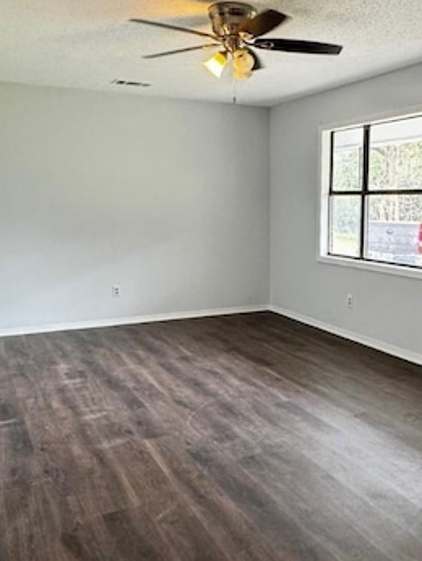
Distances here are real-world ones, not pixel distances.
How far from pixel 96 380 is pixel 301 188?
3092 millimetres

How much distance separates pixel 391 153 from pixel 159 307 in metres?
3.12

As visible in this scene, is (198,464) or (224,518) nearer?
(224,518)

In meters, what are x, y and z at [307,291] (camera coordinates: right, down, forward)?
(1.13, 0.12, 6.14)

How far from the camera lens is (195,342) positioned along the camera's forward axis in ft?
17.9

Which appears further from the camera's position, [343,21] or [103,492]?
[343,21]

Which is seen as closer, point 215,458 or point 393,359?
point 215,458

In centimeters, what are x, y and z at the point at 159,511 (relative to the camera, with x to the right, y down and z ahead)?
(-21, 104, 252)

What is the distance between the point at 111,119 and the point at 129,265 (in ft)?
5.11

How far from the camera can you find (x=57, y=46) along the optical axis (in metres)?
4.27

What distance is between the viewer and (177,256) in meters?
6.52

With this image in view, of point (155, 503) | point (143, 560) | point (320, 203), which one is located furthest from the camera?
point (320, 203)

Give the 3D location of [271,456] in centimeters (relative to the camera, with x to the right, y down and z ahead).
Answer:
(35, 96, 298)

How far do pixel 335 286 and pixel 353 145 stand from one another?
1446 mm

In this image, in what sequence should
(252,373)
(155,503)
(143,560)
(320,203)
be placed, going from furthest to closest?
(320,203) → (252,373) → (155,503) → (143,560)

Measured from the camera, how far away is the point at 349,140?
5.47m

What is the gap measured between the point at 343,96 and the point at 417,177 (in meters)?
1.25

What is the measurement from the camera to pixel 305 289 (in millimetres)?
6171

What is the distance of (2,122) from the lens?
5.70m

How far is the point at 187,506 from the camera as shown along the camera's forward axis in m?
2.54

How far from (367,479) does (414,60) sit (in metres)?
3.33

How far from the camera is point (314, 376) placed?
431 cm

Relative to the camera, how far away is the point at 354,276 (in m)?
5.31
